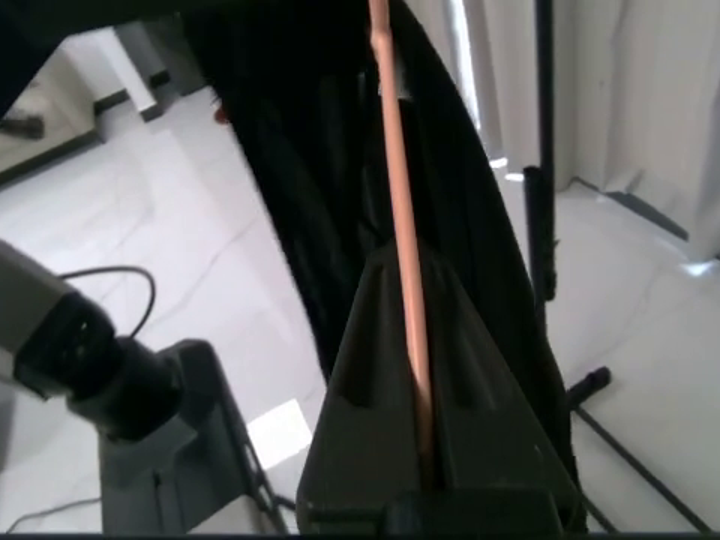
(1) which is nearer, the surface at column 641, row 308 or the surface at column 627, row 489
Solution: the surface at column 627, row 489
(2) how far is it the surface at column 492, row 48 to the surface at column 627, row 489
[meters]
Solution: 1.38 metres
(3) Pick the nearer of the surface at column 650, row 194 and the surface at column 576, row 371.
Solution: the surface at column 576, row 371
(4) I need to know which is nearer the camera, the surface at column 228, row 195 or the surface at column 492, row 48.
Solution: the surface at column 492, row 48
